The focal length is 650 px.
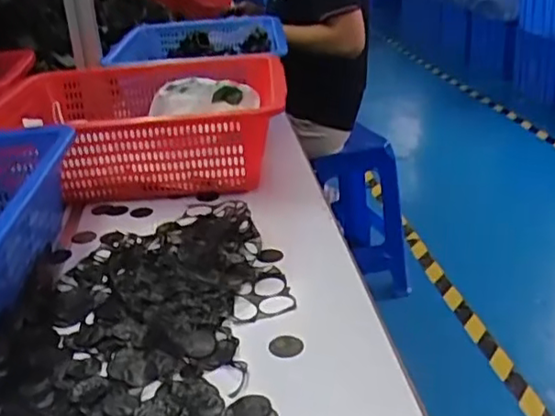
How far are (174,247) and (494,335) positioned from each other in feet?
4.015

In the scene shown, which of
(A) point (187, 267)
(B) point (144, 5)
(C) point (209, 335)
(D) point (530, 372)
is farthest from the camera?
(D) point (530, 372)

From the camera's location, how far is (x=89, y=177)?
769mm

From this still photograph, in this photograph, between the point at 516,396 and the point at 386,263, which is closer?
the point at 516,396

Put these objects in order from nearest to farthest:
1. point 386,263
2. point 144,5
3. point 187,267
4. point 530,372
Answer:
point 187,267 → point 144,5 → point 530,372 → point 386,263

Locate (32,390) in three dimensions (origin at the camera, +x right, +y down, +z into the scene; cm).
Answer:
(-19.0, 14.2, 49.5)

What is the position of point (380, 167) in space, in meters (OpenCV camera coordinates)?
(0.286, -0.114, 1.826)

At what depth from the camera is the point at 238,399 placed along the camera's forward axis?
0.480 metres

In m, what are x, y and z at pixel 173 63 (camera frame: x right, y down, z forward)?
(-0.150, -0.209, 0.932)

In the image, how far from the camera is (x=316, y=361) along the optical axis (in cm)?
52.6

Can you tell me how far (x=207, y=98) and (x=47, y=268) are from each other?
35.0 cm

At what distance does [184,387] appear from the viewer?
0.492m

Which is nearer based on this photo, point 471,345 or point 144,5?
point 144,5

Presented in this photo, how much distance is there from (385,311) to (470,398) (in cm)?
36.2

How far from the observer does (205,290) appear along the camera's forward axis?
1.973 ft

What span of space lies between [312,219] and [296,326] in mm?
202

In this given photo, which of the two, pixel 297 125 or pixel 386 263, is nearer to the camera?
pixel 297 125

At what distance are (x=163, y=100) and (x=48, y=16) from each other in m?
0.486

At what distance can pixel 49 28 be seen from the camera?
1240 millimetres

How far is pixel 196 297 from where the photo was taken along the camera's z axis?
59.0cm

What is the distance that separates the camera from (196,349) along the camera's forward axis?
1.723ft

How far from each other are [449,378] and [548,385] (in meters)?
0.234

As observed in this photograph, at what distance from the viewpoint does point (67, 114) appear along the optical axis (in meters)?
0.971
